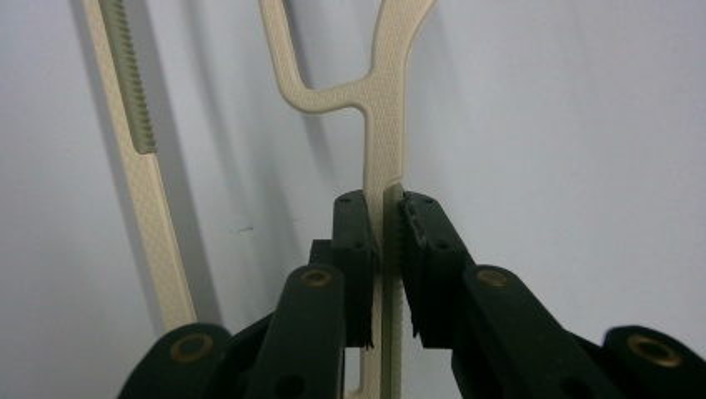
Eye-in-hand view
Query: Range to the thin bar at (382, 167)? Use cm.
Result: 8.6
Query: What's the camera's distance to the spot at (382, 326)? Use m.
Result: 0.088
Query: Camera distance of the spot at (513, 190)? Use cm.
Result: 18.4
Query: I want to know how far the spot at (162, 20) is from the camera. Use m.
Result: 0.135
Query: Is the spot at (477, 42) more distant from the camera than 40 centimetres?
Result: no
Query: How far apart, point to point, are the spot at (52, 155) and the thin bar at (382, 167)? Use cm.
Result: 11.5
